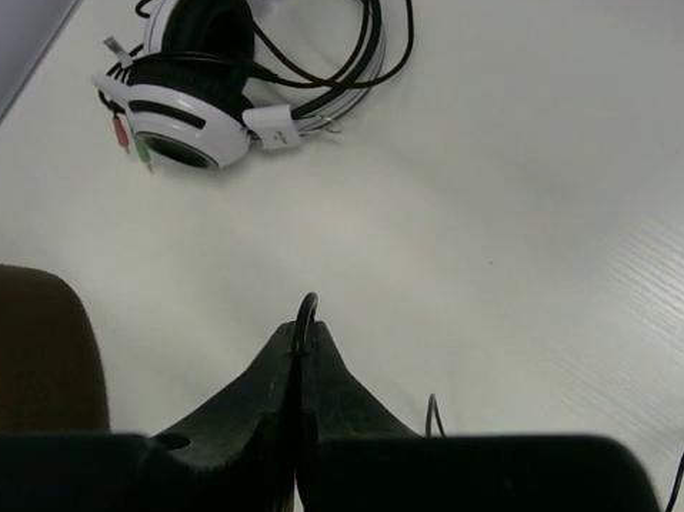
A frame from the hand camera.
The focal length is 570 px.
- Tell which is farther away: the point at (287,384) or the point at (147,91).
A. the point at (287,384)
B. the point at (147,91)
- B.
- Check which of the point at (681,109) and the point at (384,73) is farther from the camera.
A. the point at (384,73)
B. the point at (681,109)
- A.
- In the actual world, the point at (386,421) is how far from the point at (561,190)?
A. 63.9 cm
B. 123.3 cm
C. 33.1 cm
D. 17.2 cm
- C.
